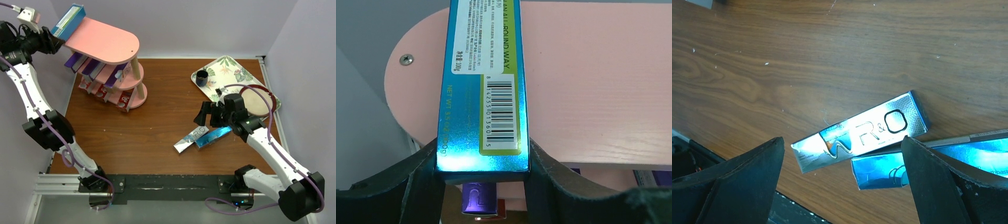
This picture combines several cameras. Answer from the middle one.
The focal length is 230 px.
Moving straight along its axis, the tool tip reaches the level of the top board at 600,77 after 6.7 centimetres.
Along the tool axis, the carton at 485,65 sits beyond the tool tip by 2.3 centimetres.
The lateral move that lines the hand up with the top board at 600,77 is 9.7 centimetres right.
